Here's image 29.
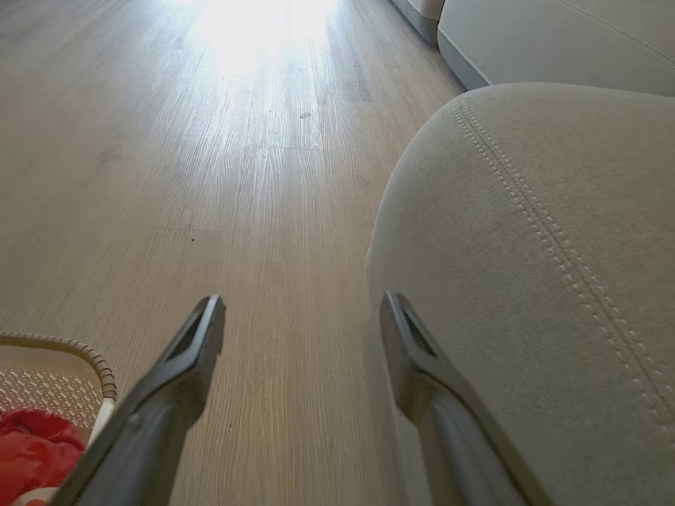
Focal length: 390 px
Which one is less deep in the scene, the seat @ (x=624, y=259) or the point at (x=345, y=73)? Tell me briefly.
The seat @ (x=624, y=259) is closer.
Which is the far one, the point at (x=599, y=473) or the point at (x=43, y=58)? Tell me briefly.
The point at (x=43, y=58) is further.
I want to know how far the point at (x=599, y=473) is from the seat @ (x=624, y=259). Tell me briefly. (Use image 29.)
Estimated: 9.8 centimetres.
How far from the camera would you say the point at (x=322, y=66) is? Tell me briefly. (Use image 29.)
The camera is 127.8 centimetres from the point at (x=322, y=66).
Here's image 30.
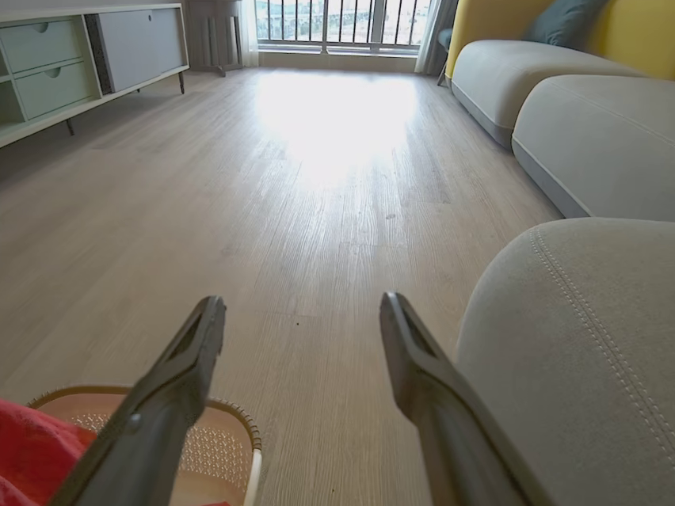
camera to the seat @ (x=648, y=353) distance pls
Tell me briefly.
I'd say 29.9 centimetres.
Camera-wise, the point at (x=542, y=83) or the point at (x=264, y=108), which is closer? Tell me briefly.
The point at (x=542, y=83).
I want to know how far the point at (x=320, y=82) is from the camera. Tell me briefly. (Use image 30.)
Close to 294.1 centimetres.
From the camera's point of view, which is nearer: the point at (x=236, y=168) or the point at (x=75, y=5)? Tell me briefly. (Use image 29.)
That's the point at (x=236, y=168).
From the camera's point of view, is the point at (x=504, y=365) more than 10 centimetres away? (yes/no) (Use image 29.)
yes
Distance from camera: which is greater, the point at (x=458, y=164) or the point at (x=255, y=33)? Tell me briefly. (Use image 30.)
The point at (x=255, y=33) is the farther one.
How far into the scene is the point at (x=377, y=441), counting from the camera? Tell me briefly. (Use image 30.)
Roughly 59.7 centimetres from the viewpoint.
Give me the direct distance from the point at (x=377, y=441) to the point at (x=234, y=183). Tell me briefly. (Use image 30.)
Close to 100.6 centimetres.
